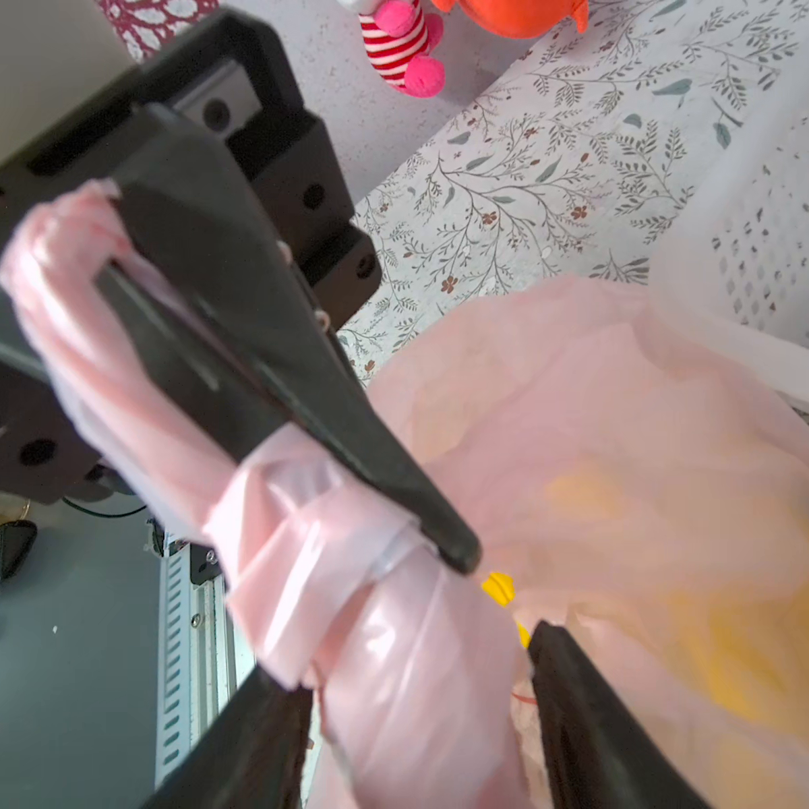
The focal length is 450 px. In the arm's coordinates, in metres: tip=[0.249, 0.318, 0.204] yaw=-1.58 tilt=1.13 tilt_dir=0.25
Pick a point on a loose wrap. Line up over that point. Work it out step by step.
Loose wrap: at (300, 518)
Going straight down, the gripper lands at: (427, 654)
Offset right in the image: about 0.008 m, ignoring height (the point only appears left of the landing spot because of the viewpoint)
Offset up in the image: about 0.010 m
Image right, in the arm's axes = (cos(yaw), sin(yaw)) = (cos(-1.58), sin(-1.58)) = (-0.009, -1.000)
Image up, in the arm's axes = (-sin(yaw), cos(yaw)) = (1.000, -0.009)
Move = offset right * image right + offset up * image up = 0.008 * (-0.009, -1.000) + 0.010 * (1.000, -0.009) = (0.010, -0.008) m
Goal = tip + move = (0.249, 0.318) + (0.010, -0.008) = (0.259, 0.310) m
Length of the move = sqrt(0.010^2 + (-0.008)^2) = 0.013 m
Lined up before the move (within 0.02 m)? 0.013 < 0.02, so yes
